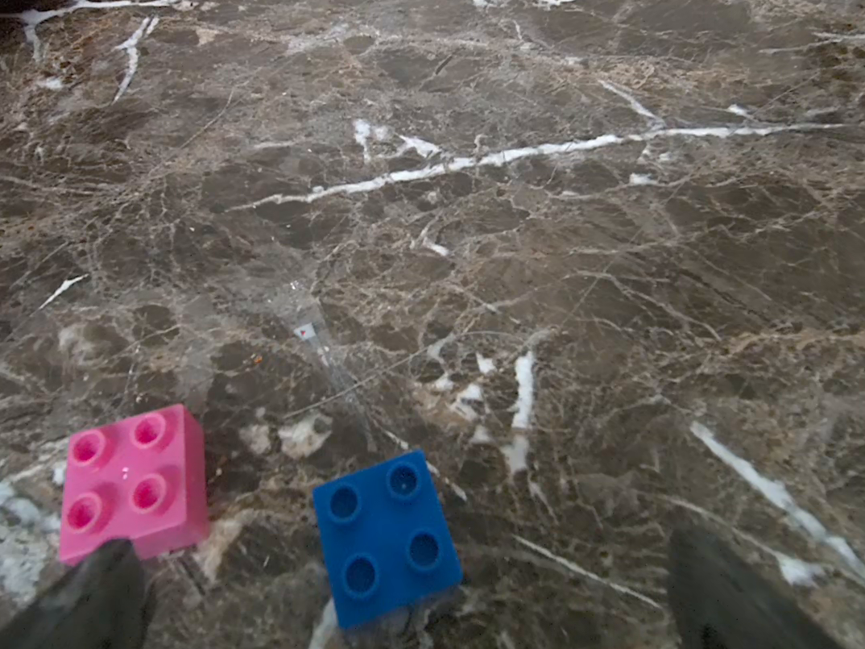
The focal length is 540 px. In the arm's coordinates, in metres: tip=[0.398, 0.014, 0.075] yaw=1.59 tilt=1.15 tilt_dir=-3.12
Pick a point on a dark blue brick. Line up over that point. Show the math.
Dark blue brick: at (385, 539)
Where the gripper would land: (410, 607)
Gap right in the image ≈ -0.006 m
Gap up in the image ≈ 0.014 m
Image right, in the arm's axes = (cos(yaw), sin(yaw)) = (cos(1.59), sin(1.59)) = (-0.019, 1.000)
Image up, in the arm's axes = (-sin(yaw), cos(yaw)) = (-1.000, -0.019)
Move = gap right * image right + gap up * image up = -0.006 * (-0.019, 1.000) + 0.014 * (-1.000, -0.019) = (-0.014, -0.006) m
New position = tip + move = (0.398, 0.014) + (-0.014, -0.006) = (0.384, 0.008) m
Length of the move = sqrt((-0.014)^2 + (-0.006)^2) = 0.015 m
Lined up before moving (within 0.02 m)? 0.015 < 0.02, so yes
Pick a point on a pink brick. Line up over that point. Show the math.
Pink brick: at (135, 484)
Where the gripper would land: (410, 607)
Gap right in the image ≈ -0.072 m
Gap up in the image ≈ 0.024 m
Image right, in the arm's axes = (cos(yaw), sin(yaw)) = (cos(1.59), sin(1.59)) = (-0.019, 1.000)
Image up, in the arm's axes = (-sin(yaw), cos(yaw)) = (-1.000, -0.019)
Move = gap right * image right + gap up * image up = -0.072 * (-0.019, 1.000) + 0.024 * (-1.000, -0.019) = (-0.023, -0.072) m
New position = tip + move = (0.398, 0.014) + (-0.023, -0.072) = (0.375, -0.058) m
Length of the move = sqrt((-0.023)^2 + (-0.072)^2) = 0.076 m
Lined up before moving (within 0.02 m)? 0.076 >= 0.02, so no
